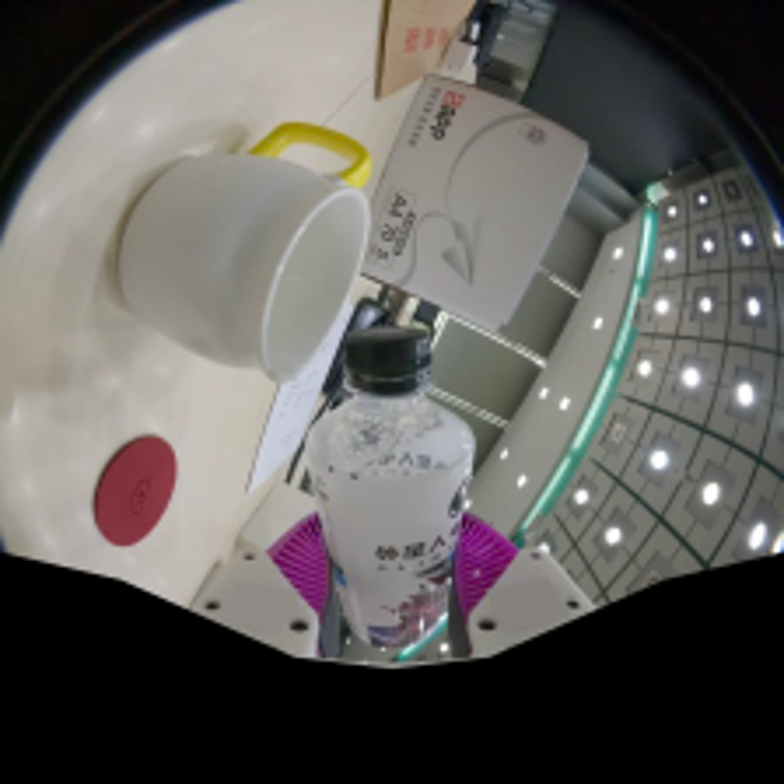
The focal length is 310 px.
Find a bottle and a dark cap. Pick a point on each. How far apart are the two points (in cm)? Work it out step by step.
Bottle: pixel (390, 470), depth ≈ 8.1 cm
Dark cap: pixel (383, 362), depth ≈ 8.6 cm
Offset in the image plane ≈ 3.0 cm
Depth offset = 8.6 - 8.1 = 0.5 cm
Distance = √(offset in the image plane² + depth offset²) = √(3.0² + 0.5²) = 3.0 cm
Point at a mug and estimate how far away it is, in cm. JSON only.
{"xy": [250, 260], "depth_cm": 7.2}
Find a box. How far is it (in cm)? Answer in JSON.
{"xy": [474, 190], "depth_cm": 29.8}
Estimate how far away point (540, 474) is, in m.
3.52
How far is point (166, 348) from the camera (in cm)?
13.6
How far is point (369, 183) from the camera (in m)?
0.30
